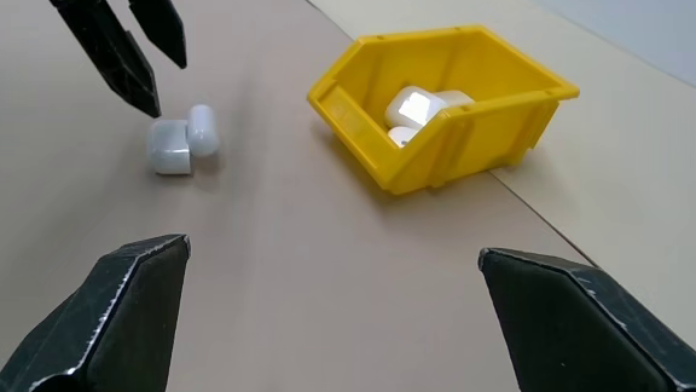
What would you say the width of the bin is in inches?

5.8

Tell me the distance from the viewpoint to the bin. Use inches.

13.1

